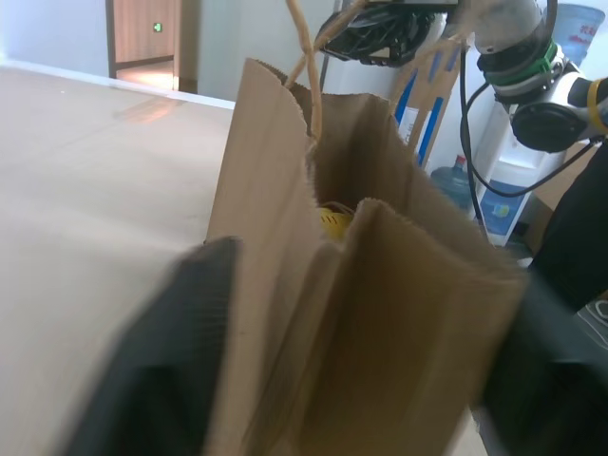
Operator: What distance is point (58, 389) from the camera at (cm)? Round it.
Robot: Depth: 17cm.
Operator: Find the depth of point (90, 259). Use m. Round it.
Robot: Around 0.26m.
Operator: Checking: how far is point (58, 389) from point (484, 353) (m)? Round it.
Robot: Approximately 0.19m.
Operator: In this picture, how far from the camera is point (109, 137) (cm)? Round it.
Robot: 47cm from the camera.
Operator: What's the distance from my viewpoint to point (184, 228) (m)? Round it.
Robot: 0.31m.
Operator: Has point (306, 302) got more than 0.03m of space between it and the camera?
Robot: yep
